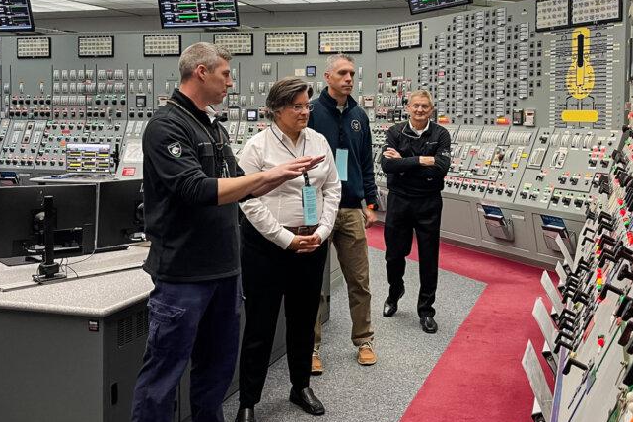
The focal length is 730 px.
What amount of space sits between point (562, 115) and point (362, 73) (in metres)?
3.14

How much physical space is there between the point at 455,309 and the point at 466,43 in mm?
3363

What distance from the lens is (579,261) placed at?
3975 mm

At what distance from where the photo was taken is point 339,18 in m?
13.6

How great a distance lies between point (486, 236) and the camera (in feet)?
22.3

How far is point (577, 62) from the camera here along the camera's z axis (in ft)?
20.4

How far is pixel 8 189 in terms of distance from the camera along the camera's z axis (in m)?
3.19

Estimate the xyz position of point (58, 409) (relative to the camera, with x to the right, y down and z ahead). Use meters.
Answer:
(-0.93, 0.71, 2.71)

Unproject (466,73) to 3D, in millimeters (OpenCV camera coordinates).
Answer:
(1556, -1423, 7413)

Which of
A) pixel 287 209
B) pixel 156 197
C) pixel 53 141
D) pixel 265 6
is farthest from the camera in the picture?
pixel 265 6

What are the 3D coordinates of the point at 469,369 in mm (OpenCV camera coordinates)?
(830, 851, 3954)

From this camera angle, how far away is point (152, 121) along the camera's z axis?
2474 millimetres

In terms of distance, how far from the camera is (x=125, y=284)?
3.02m

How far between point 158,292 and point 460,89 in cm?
561

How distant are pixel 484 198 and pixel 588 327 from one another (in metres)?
4.00

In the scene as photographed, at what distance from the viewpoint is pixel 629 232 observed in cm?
282

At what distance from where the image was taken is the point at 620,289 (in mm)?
2258

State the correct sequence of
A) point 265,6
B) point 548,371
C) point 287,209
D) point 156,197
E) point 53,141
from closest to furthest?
1. point 156,197
2. point 287,209
3. point 548,371
4. point 53,141
5. point 265,6

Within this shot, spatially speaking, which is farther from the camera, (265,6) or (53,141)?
(265,6)

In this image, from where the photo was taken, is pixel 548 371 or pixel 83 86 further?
pixel 83 86

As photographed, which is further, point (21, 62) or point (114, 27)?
point (114, 27)

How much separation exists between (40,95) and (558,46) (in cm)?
758

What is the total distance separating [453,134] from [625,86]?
2028mm
